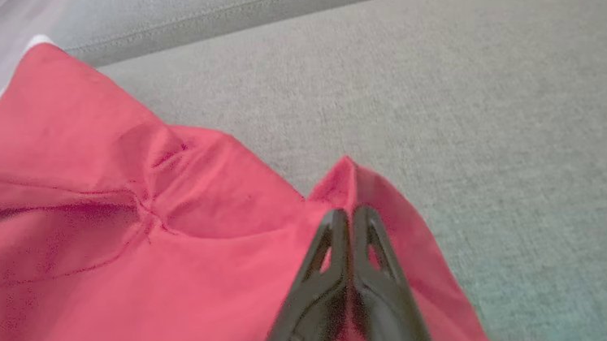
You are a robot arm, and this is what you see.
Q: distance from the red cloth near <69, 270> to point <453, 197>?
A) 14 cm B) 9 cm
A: A
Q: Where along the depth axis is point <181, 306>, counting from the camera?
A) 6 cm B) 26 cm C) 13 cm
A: C
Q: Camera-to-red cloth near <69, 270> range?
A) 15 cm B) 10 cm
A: A
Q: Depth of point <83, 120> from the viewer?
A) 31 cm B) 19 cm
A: B
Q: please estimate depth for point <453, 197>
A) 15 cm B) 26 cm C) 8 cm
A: A
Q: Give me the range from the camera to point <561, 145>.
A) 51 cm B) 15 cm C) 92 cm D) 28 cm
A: B
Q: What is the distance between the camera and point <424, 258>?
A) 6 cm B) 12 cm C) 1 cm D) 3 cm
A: B
